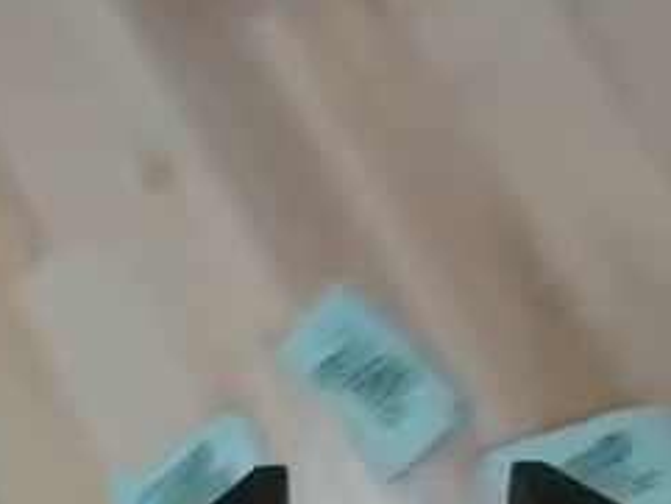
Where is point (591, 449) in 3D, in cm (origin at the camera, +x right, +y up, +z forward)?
(7.9, -6.1, 27.3)

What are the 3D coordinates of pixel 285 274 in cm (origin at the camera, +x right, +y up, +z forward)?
(-1.7, -0.8, 31.2)

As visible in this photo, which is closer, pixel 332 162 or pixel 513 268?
pixel 513 268

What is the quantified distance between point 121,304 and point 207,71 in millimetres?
90

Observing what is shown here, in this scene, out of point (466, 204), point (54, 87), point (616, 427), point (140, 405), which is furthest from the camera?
point (54, 87)

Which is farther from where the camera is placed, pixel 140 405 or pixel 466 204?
pixel 140 405

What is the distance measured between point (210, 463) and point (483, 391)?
9.9 cm

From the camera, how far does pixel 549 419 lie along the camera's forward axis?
280mm

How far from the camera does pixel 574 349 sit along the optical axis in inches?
11.03

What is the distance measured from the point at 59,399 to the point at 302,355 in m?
0.098

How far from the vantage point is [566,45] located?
293 millimetres

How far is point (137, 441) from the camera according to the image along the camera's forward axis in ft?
1.055

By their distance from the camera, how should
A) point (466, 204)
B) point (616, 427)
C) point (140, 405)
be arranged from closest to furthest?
point (616, 427), point (466, 204), point (140, 405)

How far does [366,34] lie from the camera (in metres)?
0.314

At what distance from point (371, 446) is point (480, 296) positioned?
6.1cm

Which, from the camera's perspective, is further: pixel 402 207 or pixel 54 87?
pixel 54 87

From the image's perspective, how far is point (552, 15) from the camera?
0.295 metres

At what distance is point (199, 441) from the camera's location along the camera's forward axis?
314 millimetres

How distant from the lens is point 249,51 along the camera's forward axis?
0.327 meters

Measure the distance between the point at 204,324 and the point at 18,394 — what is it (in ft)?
0.271

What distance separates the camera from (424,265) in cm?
29.8

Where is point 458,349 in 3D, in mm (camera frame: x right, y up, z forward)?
(40, -32, 291)

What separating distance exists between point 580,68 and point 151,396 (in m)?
0.183
